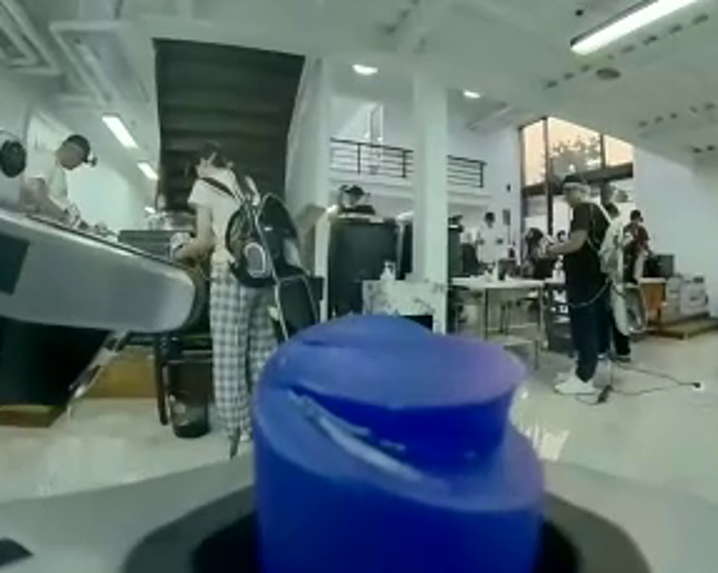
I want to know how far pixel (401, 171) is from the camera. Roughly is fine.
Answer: 5.6 m
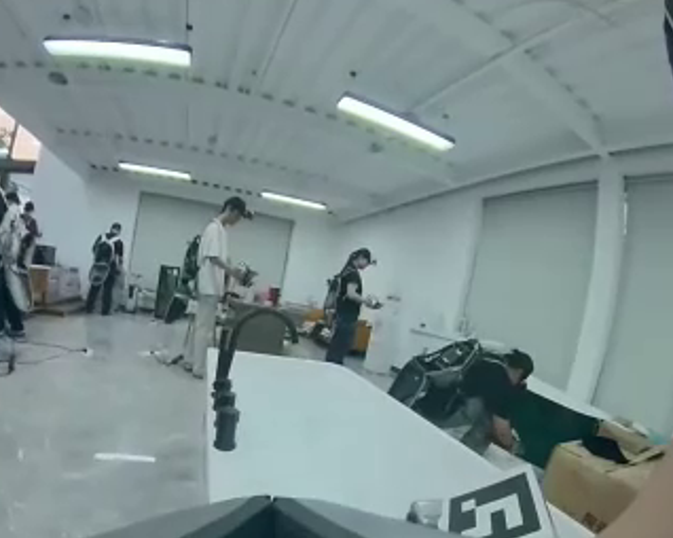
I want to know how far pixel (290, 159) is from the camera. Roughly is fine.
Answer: 5.1 m
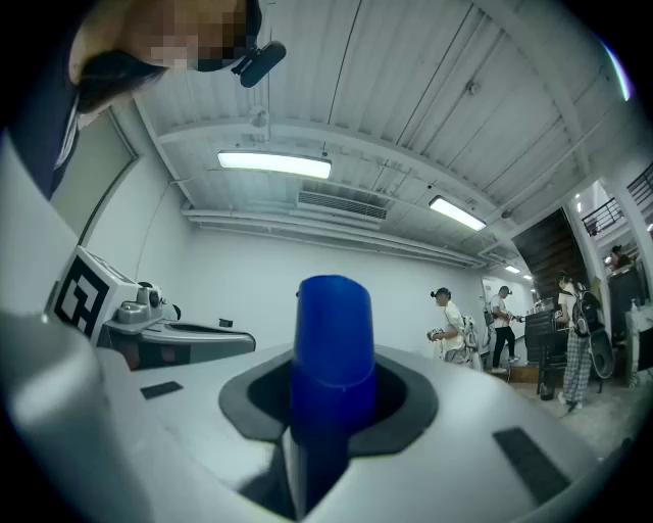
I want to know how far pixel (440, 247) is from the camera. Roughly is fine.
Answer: 2.6 m
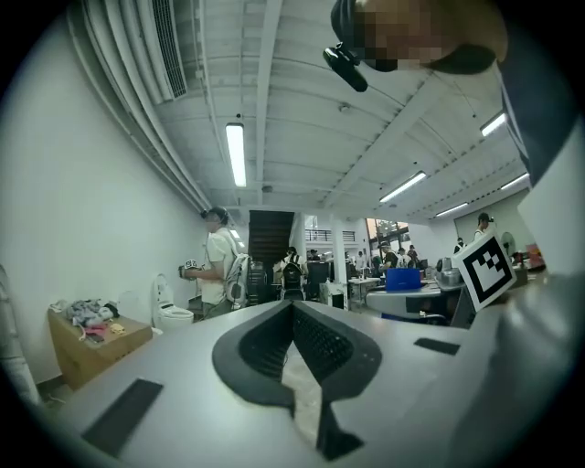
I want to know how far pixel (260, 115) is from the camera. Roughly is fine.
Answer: 1.2 m
